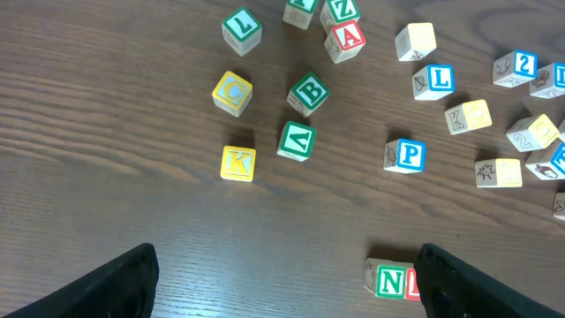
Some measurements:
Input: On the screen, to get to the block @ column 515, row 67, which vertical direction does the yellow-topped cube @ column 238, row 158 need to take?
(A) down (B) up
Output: B
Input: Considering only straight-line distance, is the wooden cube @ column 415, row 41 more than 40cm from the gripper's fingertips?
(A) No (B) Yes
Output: A
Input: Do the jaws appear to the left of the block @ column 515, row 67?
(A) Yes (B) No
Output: A
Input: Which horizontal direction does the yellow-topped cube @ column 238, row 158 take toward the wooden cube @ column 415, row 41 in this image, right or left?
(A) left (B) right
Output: B
